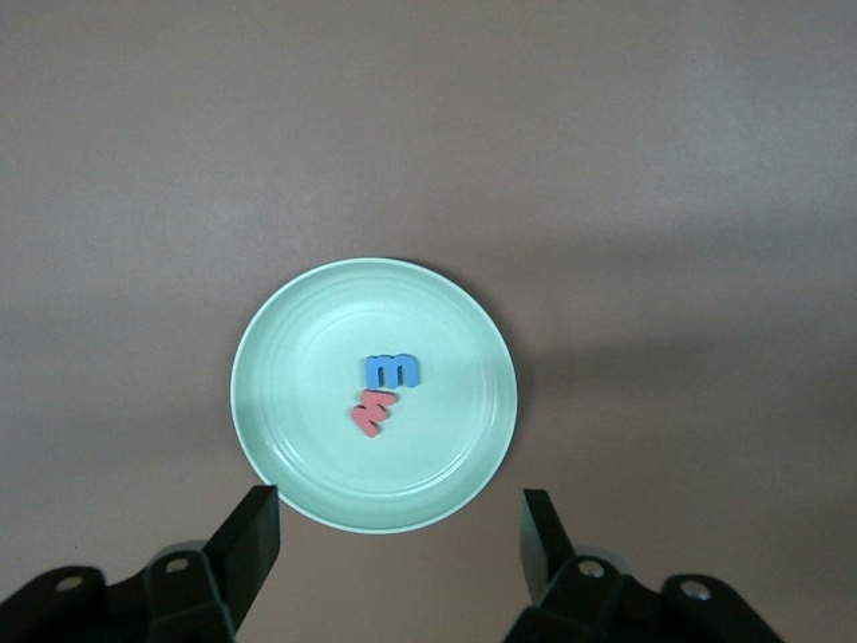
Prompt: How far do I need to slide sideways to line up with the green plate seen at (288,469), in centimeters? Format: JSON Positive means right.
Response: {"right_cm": -9.8}

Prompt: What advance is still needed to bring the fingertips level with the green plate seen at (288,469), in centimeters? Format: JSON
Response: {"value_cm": 21.9}

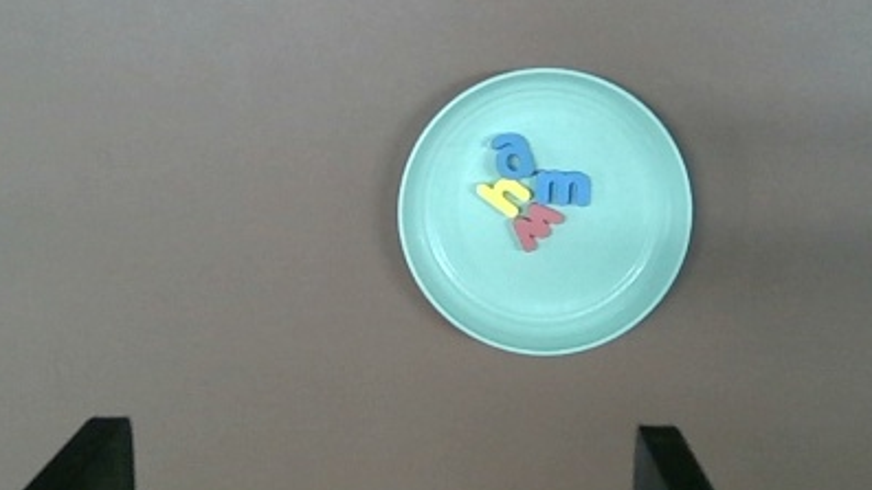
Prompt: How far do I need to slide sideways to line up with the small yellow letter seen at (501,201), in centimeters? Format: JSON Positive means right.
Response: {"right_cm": 5.3}

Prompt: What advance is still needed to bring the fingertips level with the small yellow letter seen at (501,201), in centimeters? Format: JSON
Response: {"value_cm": 43.7}

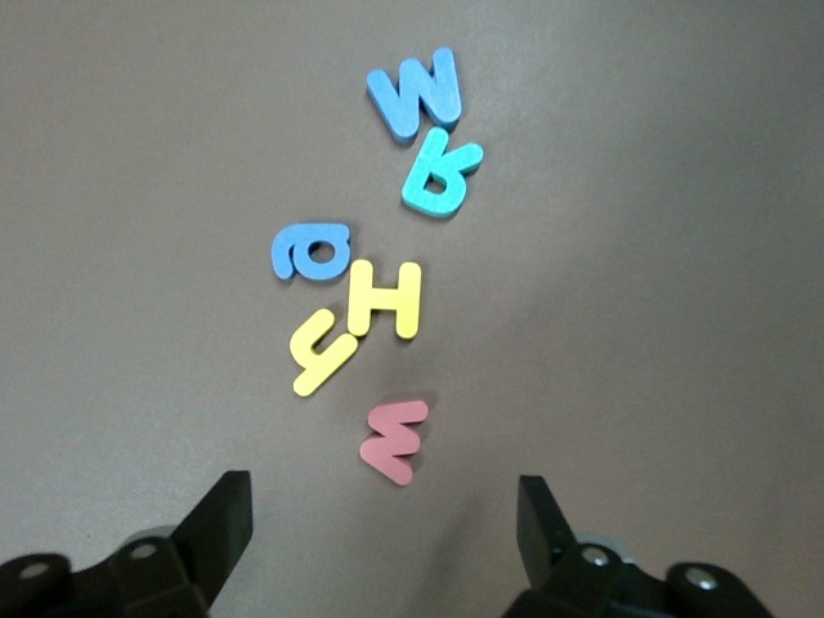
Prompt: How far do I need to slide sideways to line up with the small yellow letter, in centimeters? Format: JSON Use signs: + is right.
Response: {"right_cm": -2.9}

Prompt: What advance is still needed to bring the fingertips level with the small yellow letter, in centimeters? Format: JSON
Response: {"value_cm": 4.8}

